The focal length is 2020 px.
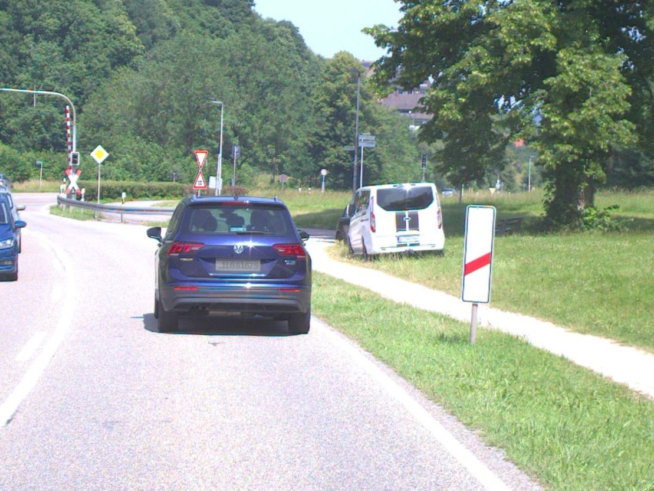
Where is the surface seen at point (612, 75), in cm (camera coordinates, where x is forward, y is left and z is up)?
(5735, -806, 476)

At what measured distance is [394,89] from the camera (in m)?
64.1

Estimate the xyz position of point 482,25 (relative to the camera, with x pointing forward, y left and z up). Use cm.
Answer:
(6345, -486, 683)

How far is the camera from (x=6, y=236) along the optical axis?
124 ft

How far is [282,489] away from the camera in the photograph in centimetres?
1111

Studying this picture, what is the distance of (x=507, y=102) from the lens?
6181 centimetres

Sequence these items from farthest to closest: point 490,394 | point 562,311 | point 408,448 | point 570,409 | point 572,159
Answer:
point 572,159 > point 562,311 > point 490,394 > point 570,409 > point 408,448

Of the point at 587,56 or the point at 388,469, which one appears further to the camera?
the point at 587,56

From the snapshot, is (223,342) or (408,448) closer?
(408,448)

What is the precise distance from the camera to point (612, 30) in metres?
59.0

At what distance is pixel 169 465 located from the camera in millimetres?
11976

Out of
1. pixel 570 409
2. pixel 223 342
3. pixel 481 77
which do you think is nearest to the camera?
pixel 570 409

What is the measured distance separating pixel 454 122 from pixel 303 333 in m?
37.4

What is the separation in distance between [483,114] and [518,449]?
48965mm

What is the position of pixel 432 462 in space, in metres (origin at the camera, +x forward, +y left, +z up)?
(12.32, -0.64, -1.31)

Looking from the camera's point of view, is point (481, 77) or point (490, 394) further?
point (481, 77)

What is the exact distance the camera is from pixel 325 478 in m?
11.5

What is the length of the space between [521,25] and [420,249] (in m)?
12.3

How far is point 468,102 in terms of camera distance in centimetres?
6181

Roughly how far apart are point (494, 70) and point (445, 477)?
48307mm

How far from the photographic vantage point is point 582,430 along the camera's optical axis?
13.4 metres

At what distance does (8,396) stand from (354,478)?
5267mm

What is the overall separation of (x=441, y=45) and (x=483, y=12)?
8.77 feet
